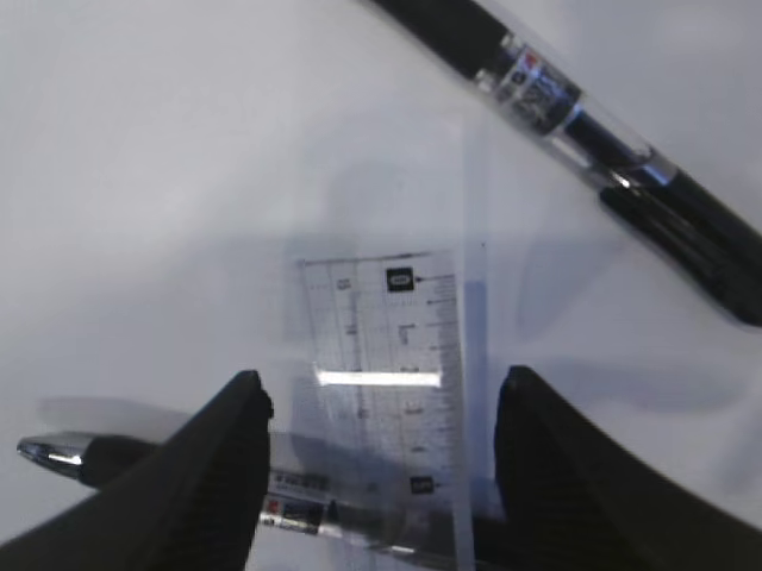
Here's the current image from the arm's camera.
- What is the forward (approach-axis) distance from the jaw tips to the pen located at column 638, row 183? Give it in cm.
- Approximately 1.0 centimetres.
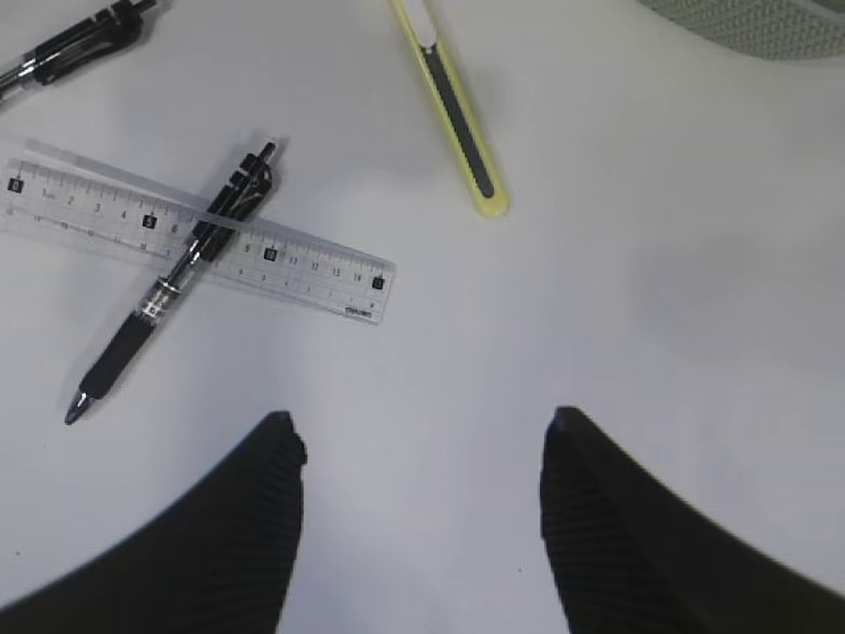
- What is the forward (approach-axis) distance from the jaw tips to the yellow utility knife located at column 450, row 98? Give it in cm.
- Approximately 20.1 centimetres.
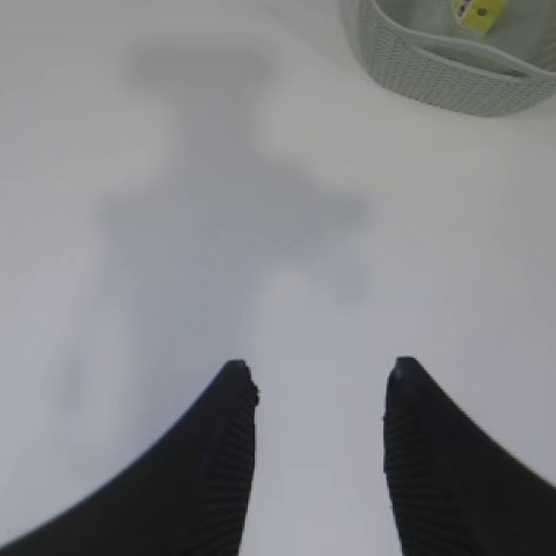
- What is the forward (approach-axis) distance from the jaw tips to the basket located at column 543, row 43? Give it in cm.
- Approximately 32.8 centimetres.
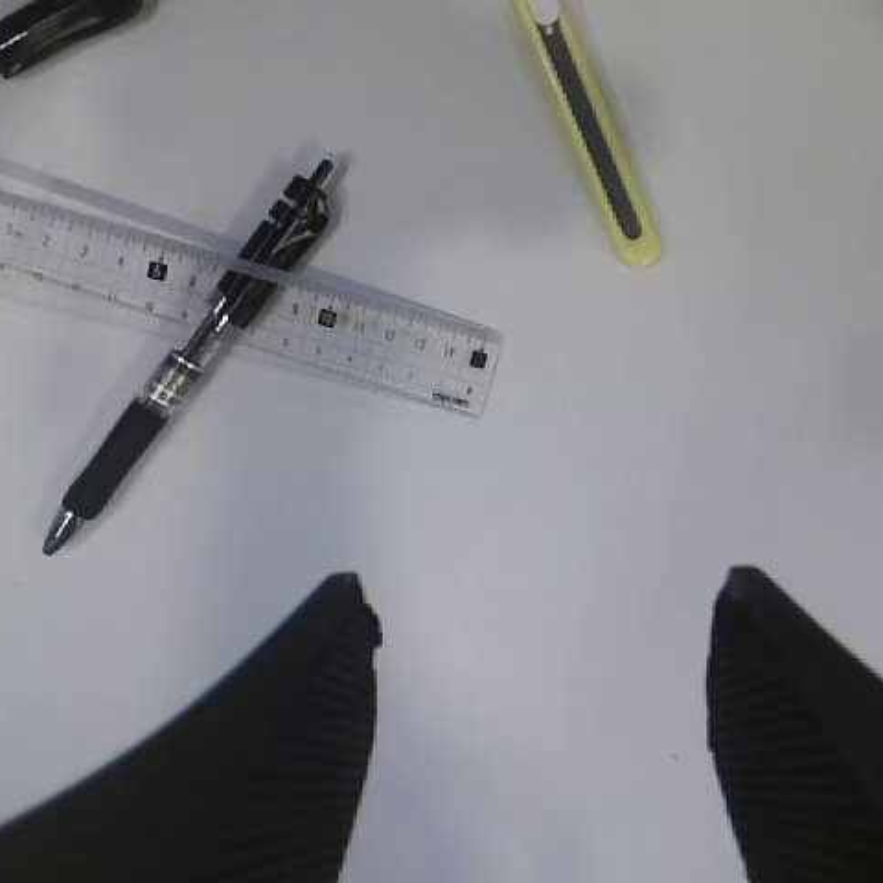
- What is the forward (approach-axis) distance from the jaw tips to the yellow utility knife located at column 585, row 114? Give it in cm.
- Approximately 20.1 centimetres.
